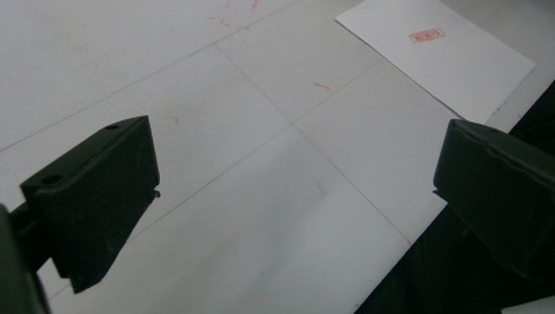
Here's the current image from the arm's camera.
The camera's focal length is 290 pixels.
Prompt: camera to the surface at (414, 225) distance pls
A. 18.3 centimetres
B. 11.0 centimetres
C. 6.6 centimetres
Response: A

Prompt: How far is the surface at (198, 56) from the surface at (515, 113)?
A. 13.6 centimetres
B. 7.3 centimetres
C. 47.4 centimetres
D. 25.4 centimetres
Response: D

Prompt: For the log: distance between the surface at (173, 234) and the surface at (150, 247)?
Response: 1.3 centimetres

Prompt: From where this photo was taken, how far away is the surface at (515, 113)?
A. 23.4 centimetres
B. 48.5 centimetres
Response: A

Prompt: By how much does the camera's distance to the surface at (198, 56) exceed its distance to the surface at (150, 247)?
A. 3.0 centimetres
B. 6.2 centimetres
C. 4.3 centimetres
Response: B

